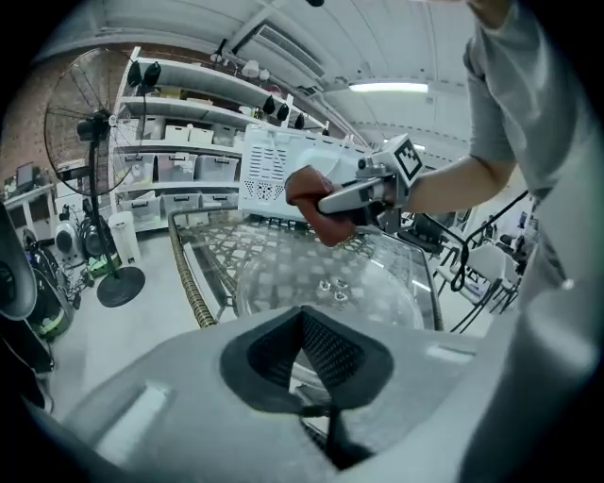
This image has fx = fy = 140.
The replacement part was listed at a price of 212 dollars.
Query: Depth ordering question: the surface at 200,237 in front of the surface at 411,154 relative to the camera?
Result: no
Query: Does the point @ 328,227 or the surface at 209,138 sit farther from the camera?
Result: surface at 209,138
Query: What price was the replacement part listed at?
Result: 212 dollars
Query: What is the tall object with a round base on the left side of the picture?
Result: It is a black standing fan.
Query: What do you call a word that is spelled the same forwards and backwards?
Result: A word that reads the same in both directions is called a palindrome.
Query: Could you work out the distance between the point @ 328,227 and the surface at 200,237 (centimetres)? Number only.
Result: 27
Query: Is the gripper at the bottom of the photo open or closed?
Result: The gripper looks partly open, with a gap between its two dark textured fingers.
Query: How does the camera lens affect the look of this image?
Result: The wide fisheye lens bends the scene and leaves dark, rounded corners.
